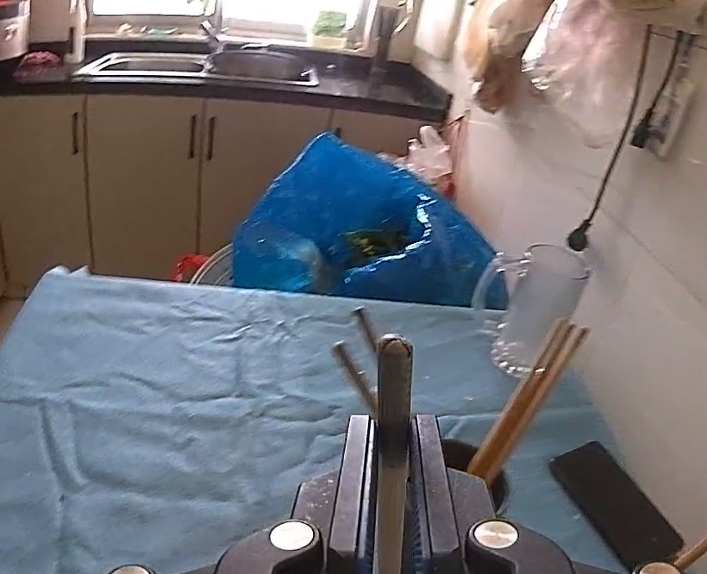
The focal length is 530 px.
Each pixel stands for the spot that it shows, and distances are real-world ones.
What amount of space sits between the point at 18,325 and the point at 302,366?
0.346m

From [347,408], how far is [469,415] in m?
0.133

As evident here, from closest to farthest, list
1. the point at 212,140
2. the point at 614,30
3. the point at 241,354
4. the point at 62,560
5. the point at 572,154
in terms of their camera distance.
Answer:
1. the point at 62,560
2. the point at 241,354
3. the point at 614,30
4. the point at 572,154
5. the point at 212,140

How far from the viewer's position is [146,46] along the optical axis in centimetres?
174.0

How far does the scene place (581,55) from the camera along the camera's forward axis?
69.3 cm

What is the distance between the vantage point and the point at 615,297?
0.734m

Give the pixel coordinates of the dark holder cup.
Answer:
[501,495]

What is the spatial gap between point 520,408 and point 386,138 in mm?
1292

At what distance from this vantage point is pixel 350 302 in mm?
701

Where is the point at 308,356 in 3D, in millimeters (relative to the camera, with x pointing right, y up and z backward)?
(-52, -78, -596)

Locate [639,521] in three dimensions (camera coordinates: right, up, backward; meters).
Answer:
(0.281, -0.235, -0.435)

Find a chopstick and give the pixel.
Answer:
(395,492)

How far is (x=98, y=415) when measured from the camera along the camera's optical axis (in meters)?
0.461

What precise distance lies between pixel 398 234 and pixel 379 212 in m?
0.058

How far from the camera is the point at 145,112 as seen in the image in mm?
1394

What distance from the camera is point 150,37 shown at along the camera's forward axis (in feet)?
5.709

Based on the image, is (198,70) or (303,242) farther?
(198,70)

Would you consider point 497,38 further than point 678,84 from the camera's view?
Yes

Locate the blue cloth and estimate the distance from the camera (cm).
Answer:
(96, 407), 46.9 cm

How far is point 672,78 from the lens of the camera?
59.5 centimetres
